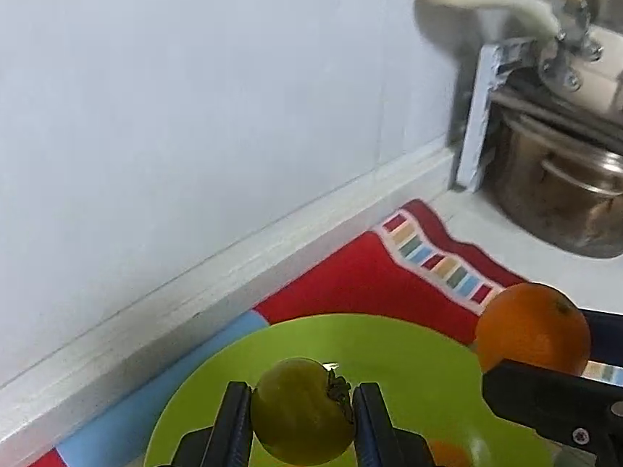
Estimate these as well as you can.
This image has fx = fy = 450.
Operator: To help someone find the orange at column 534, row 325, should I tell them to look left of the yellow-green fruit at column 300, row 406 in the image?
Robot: No
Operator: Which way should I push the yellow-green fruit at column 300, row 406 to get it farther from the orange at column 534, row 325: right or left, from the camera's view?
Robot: Left
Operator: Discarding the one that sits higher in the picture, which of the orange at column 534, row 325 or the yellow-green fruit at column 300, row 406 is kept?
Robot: The yellow-green fruit
